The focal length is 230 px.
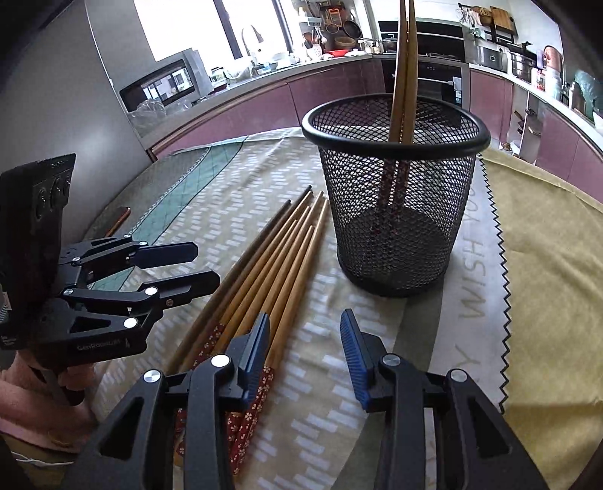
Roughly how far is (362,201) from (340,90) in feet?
5.402

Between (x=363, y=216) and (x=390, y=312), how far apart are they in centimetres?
6.3

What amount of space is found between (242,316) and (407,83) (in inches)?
7.13

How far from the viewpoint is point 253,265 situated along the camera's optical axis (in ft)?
0.576

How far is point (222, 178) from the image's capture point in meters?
0.296

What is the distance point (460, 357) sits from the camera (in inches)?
3.89

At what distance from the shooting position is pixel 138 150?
0.430 m

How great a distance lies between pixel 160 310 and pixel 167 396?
7.0 centimetres

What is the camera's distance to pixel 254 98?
760 mm

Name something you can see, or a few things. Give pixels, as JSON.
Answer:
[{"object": "yellow cloth", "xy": [546, 244]}]

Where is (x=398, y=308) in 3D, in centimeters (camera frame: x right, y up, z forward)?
(5.8, -2.9, 13.0)

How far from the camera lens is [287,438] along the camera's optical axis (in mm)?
97

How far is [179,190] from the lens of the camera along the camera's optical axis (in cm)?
31.9

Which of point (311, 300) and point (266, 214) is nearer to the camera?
point (311, 300)

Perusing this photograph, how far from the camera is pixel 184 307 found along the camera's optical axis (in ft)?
0.559

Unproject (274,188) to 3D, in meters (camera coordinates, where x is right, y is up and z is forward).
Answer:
(-0.030, 0.079, 0.244)

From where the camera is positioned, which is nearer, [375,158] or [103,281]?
[375,158]
